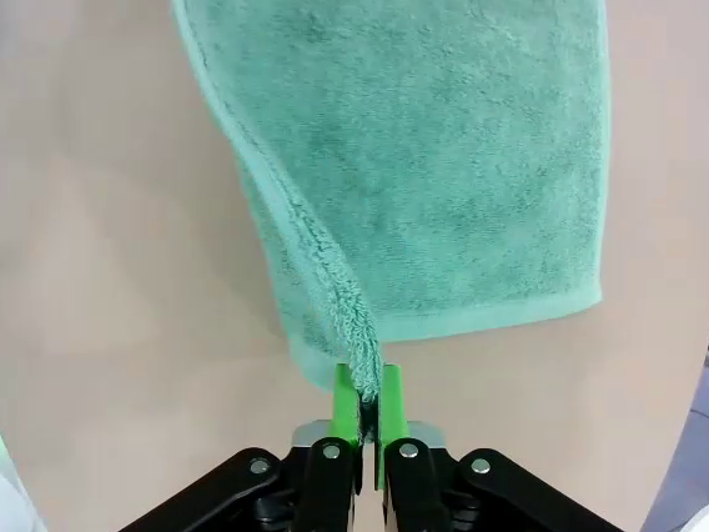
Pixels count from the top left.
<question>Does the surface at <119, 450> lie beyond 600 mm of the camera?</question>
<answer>No.</answer>
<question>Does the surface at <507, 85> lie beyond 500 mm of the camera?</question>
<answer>No.</answer>
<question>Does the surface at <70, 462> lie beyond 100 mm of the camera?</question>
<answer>Yes.</answer>
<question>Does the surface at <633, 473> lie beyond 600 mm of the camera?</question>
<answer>No.</answer>
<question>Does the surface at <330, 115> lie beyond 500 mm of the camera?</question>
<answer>No.</answer>
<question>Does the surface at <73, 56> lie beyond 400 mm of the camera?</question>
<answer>No.</answer>
